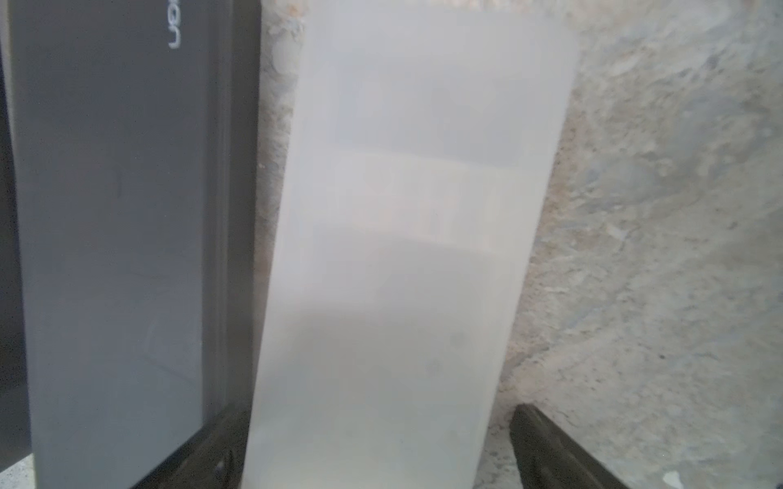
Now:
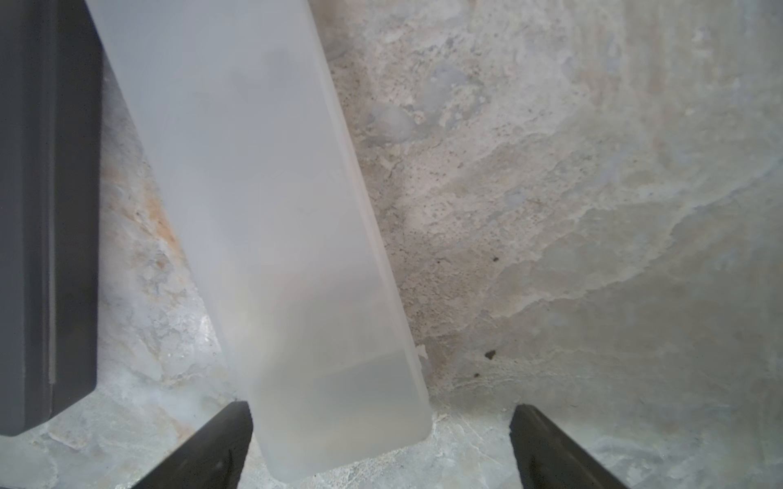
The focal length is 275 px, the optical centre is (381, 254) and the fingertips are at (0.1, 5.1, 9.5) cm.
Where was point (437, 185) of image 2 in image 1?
[695, 256]
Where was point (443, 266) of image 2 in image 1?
[706, 364]
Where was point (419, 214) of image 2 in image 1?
[667, 296]
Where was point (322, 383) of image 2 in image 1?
out of view
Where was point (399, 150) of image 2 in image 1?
[635, 213]
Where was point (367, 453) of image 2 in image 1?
out of view
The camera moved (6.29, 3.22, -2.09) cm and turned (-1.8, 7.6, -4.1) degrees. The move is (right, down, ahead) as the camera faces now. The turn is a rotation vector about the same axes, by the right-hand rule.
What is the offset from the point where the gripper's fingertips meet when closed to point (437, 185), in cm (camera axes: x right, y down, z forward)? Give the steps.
Same point in image 1: (695, 256)
Lens distortion: small
With the camera's turn undone = (695, 256) rotated by (1.8, -7.6, 4.1) degrees = (621, 266)
Shift in x = 621 − 437 = 184 px
Pixels from centre = 621 − 381 = 240 px
Depth = (focal length × move right − pixels from centre × move ahead) / shift = (275 × 6.29 − 240 × (-2.09)) / 184 = (1729.75 − (-501.6)) / 184 = 2231.35 / 184 = 12.1 cm
Right of the camera ≈ 2.5 cm
Down from the camera ≈ -2.8 cm
From the fingertips = (right, down, depth) − fingertips = (2.5, -2.8, 12.1) − (0.1, 5.1, 9.5) = (2.4, -7.9, 2.6) cm
If I closed now, would that point be between the fingertips? no
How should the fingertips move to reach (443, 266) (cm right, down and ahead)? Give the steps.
Same point in image 1: (706, 364)
Lens distortion: small
With the camera's turn undone = (706, 364) rotated by (1.8, -7.6, 4.1) degrees = (620, 359)
Shift in x = 620 − 443 = 177 px
Pixels from centre = 620 − 381 = 239 px
Depth = (focal length × move right − pixels from centre × move ahead) / shift = (275 × 6.29 − 239 × (-2.09)) / 177 = (1729.75 − (-499.51)) / 177 = 2229.26 / 177 = 12.6 cm
Right of the camera = (x − centre x) × depth / focal length = (443 − 381) × 12.6 / 275 = 2.8 cm
Down from the camera = (y − centre y) × depth / focal length = (266 − 254) × 12.6 / 275 = 0.5 cm
From the fingertips = (right, down, depth) − fingertips = (2.8, 0.5, 12.6) − (0.1, 5.1, 9.5) = (2.7, -4.6, 3.1) cm
If I closed now, would that point be between the fingertips? no
